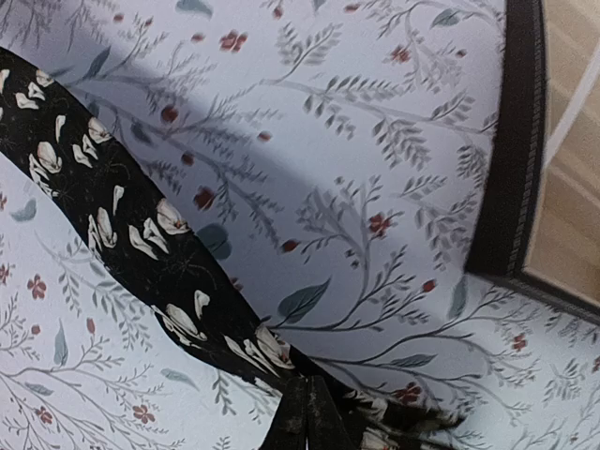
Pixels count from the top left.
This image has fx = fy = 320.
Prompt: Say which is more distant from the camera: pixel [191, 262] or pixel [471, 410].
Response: Pixel [471, 410].

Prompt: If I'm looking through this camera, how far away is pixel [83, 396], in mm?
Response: About 151 millimeters.

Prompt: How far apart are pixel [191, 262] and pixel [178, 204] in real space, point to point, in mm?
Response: About 72 millimeters.

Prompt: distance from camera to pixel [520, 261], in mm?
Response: About 131 millimeters.

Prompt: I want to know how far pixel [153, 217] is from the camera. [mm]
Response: About 107 millimeters.

